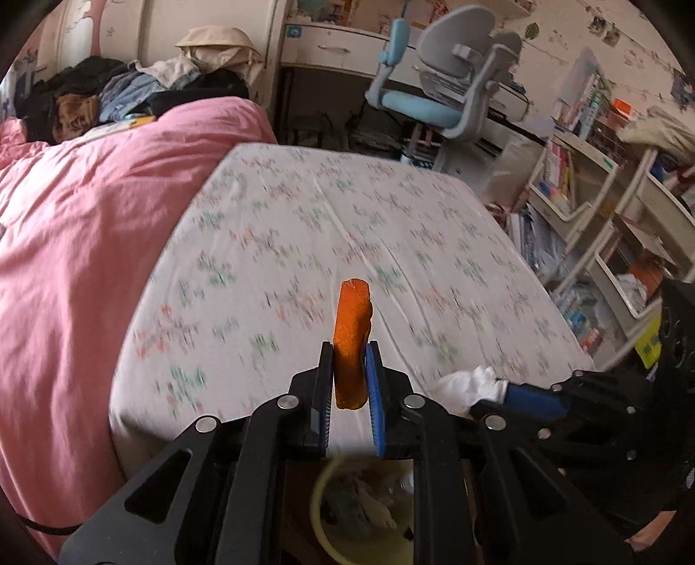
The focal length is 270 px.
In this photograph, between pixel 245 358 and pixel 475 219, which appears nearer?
pixel 245 358

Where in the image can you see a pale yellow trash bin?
[316,520]

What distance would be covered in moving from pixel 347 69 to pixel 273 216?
96.3 centimetres

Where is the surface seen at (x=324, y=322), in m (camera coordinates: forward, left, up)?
(0.219, 0.017, -0.032)

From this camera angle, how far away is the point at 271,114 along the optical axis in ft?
3.147

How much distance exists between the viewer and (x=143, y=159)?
27.6cm

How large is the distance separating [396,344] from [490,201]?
96.4 cm

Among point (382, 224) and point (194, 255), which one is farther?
point (382, 224)

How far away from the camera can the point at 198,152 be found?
355mm

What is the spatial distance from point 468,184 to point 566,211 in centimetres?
46.7

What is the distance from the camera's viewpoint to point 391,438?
2.51 inches

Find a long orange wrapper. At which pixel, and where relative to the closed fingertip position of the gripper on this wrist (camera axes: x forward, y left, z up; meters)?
(353, 321), offset (-0.011, -0.004, 0.017)

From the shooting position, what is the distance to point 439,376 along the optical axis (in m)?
0.202

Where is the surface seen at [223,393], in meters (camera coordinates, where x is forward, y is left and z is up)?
(0.157, 0.083, -0.075)

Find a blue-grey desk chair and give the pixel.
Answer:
(421, 107)

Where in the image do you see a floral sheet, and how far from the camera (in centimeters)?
[347,226], 32.3 centimeters

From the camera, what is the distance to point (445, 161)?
117.5cm

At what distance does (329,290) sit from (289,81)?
1501mm

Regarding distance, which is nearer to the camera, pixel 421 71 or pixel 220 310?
pixel 220 310

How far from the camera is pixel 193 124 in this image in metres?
0.398

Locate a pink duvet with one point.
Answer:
[78, 243]

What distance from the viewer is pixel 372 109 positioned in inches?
52.78
